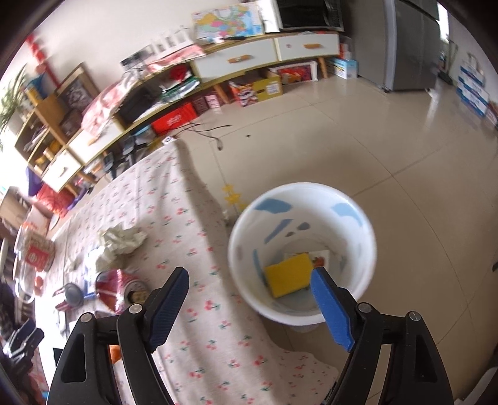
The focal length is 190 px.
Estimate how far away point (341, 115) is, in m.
0.79
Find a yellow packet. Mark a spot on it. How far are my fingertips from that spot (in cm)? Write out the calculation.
Where the fingertips would meet: at (251, 272), depth ≈ 12.9 cm
Yellow packet: at (289, 277), depth ≈ 33.8 cm
Forward = object depth − fingertip depth = 33.8 − 12.9 = 20.9 cm
Right of the fingertips ≈ 7.1 cm
Down from the fingertips ≈ 7.1 cm
Distance = √(forward² + right² + down²) = √(20.9² + 7.1² + 7.1²) = 23.2 cm
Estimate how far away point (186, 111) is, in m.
1.00
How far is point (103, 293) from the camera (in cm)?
20.0
